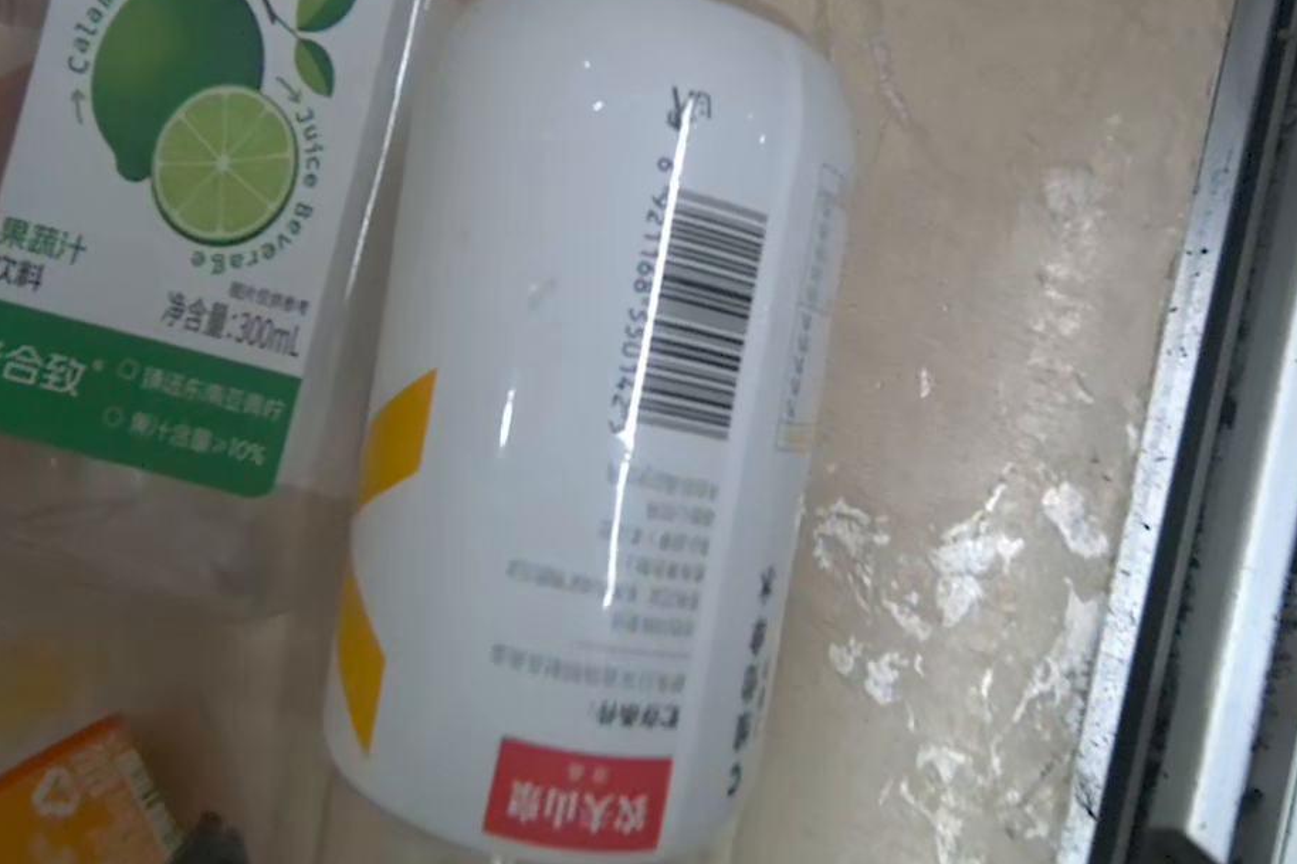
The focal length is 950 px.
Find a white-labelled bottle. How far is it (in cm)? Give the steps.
Location: (589, 389)
Opposite edges: (345, 567), (775, 636)
Apparent size = √((775 − 345)² + (636 − 567)²) = 436 px
Physical size ≈ 5.5 cm
Depth = focal length × physical size / apparent size = 950 × 5.5 / 436 = 12.0 cm
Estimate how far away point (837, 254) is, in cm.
12.9
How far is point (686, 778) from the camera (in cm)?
11.5
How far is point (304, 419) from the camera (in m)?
0.14
